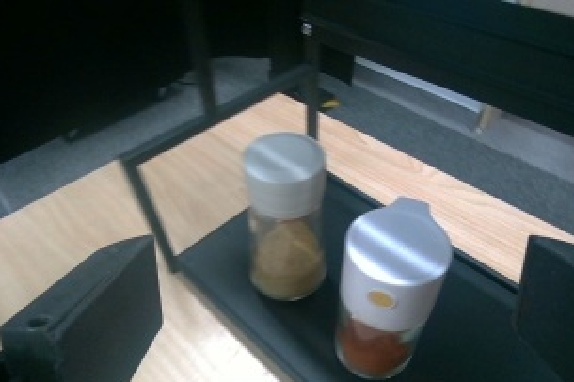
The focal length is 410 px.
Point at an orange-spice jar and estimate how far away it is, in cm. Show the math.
Location: (392, 286)
Opposite edges: (341, 277), (434, 300)
Span in the image = √((434 - 341)² + (300 - 277)²) = 96 px
Physical span ≈ 5.9 cm
Distance = focal length × physical span / span in the image = 410 × 5.9 / 96 = 25.2 cm
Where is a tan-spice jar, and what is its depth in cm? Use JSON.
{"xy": [285, 217], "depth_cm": 30.2}
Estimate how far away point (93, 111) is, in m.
1.54
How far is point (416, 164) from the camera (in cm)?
53.2
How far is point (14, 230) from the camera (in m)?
0.48
